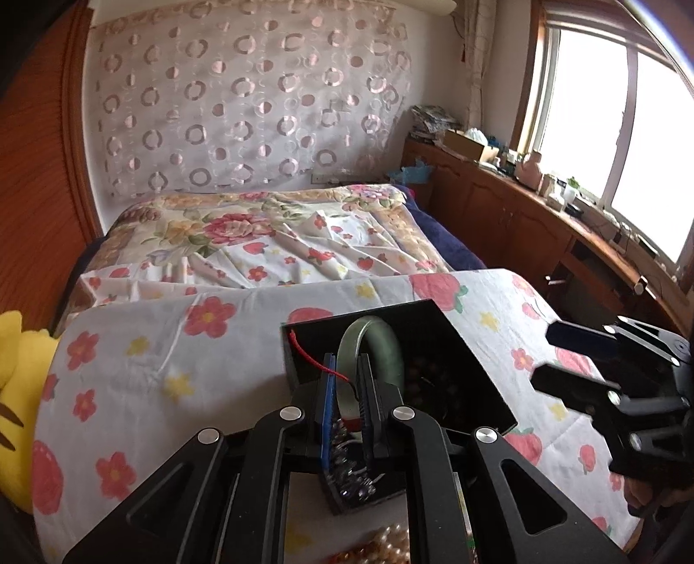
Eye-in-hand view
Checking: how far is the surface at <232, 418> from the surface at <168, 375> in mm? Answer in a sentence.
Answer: The vector from the surface at <232, 418> to the surface at <168, 375> has a length of 75 mm.
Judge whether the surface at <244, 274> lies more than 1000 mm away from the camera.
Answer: No.
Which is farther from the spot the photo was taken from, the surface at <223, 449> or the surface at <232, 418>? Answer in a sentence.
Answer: Looking at the surface at <223, 449> and the surface at <232, 418>, the one further back is the surface at <232, 418>.
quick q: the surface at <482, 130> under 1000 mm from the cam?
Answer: No.
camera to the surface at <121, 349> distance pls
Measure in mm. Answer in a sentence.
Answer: Measured from the camera, the surface at <121, 349> is 194 mm away.
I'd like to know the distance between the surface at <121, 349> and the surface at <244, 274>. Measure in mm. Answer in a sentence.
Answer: The vector from the surface at <121, 349> to the surface at <244, 274> has a length of 528 mm.
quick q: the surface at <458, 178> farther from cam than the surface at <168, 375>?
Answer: Yes.
